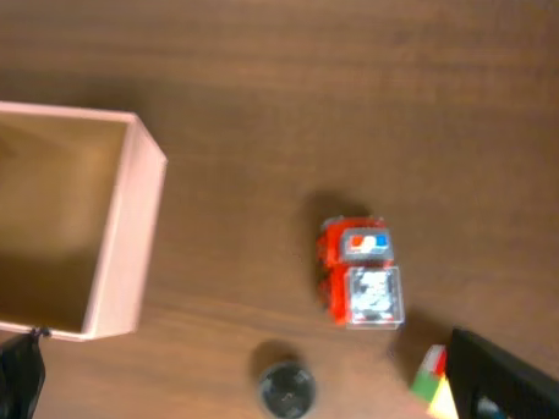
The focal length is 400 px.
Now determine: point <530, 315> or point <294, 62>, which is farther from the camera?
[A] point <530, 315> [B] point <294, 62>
B
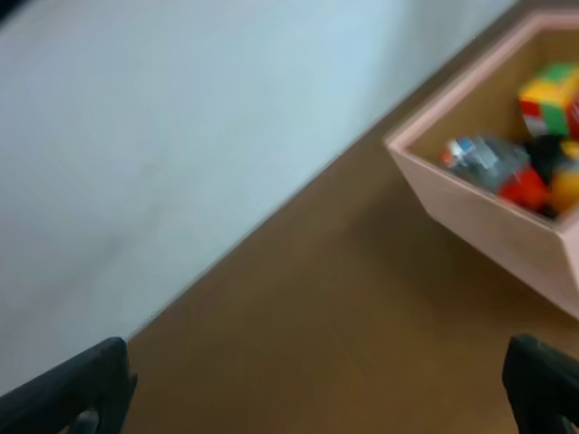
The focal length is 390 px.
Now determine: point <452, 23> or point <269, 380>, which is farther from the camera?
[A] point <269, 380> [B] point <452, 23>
B
